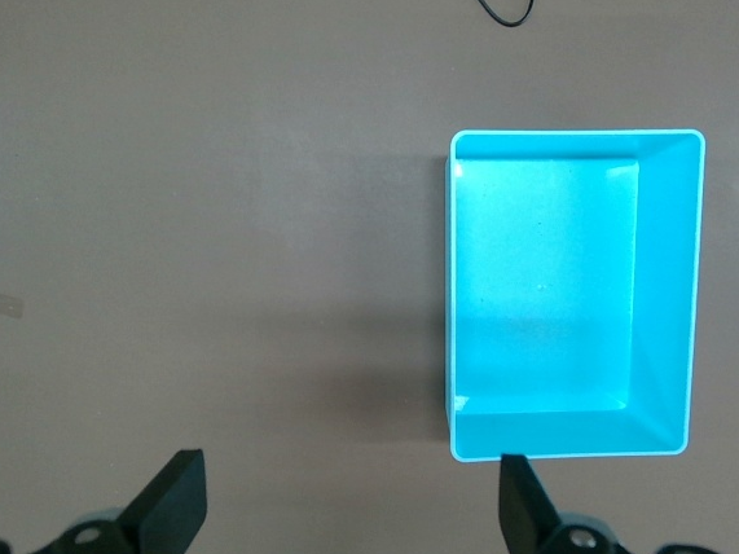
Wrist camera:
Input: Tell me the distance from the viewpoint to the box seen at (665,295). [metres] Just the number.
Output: 0.511
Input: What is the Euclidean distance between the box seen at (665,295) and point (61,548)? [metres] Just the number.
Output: 0.555
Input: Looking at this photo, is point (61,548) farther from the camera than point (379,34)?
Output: No.
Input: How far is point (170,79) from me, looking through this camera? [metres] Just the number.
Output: 0.556
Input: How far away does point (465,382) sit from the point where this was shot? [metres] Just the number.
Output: 0.583
